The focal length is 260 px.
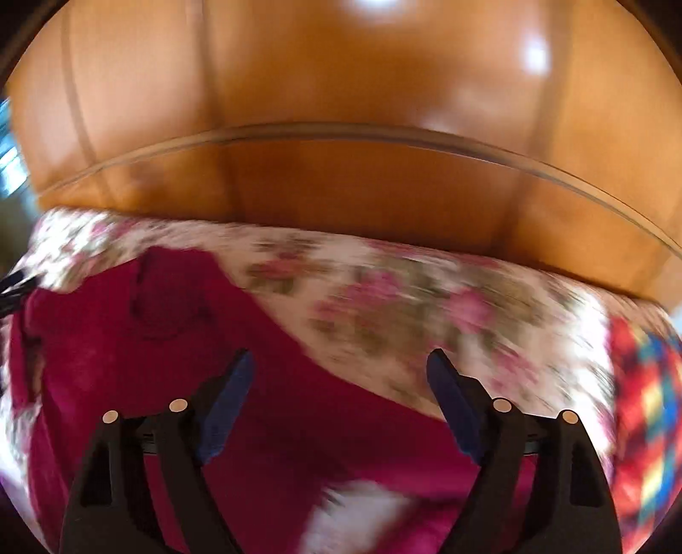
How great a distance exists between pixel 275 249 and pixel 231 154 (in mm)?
156

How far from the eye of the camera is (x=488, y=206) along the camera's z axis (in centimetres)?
29.2

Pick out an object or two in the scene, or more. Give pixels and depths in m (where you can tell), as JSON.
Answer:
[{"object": "checked cloth", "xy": [643, 404]}, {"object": "dark red garment", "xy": [191, 349], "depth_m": 0.204}]

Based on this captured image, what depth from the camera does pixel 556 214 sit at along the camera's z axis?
26.3 cm

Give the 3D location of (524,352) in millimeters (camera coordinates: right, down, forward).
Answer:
(187, 69, 216)

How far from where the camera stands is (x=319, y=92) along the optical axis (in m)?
0.23

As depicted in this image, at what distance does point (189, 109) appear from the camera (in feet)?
0.84

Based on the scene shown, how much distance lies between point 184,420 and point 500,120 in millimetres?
346

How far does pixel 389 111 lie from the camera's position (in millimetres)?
236

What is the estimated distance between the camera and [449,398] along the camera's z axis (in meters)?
0.09

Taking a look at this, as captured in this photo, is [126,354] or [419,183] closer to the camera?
[126,354]

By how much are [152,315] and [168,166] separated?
0.27 meters

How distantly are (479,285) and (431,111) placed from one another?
19.8 centimetres

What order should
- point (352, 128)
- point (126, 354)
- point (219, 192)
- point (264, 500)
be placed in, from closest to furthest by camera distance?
1. point (264, 500)
2. point (126, 354)
3. point (352, 128)
4. point (219, 192)

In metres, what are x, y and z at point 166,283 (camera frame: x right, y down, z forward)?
(-0.191, -0.002, 0.241)

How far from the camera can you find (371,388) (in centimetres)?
20.7

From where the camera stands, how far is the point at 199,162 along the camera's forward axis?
322mm

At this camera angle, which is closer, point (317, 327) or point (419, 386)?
point (419, 386)
